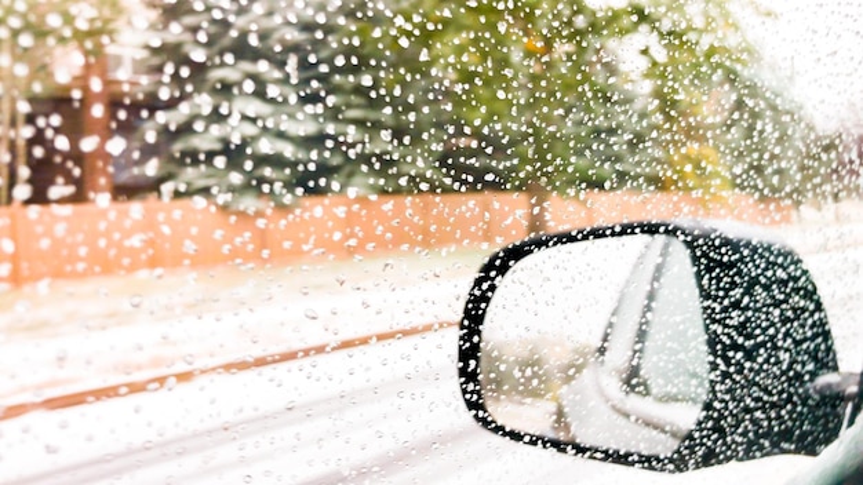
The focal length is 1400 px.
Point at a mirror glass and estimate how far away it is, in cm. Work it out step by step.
Location: (598, 345)
Endpoints: (480, 358), (703, 334)
Span in the image = sqrt((703 - 480)^2 + (358 - 334)^2) = 224 px
Actual span: about 14.5 cm
Depth = focal length * actual span / span in the image = 1400 * 14.5 / 224 = 90.6 cm
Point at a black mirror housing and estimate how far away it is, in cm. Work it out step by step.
Location: (738, 346)
Endpoints: (465, 318), (837, 368)
Span in the image = sqrt((837 - 465)^2 + (368 - 318)^2) = 375 px
Actual span: about 24.1 cm
Depth = focal length * actual span / span in the image = 1400 * 24.1 / 375 = 90.0 cm
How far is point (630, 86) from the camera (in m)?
0.903
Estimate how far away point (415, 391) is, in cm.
79.5
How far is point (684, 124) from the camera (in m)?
0.958
